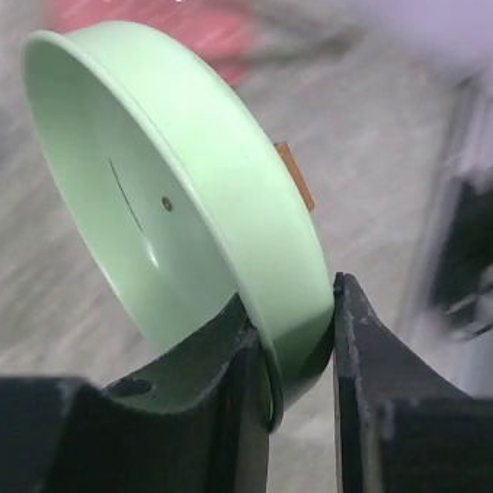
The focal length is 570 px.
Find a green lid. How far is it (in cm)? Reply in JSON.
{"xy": [189, 149], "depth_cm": 9.9}
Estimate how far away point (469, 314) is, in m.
0.61
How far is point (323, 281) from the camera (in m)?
0.12
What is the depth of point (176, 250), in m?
0.19
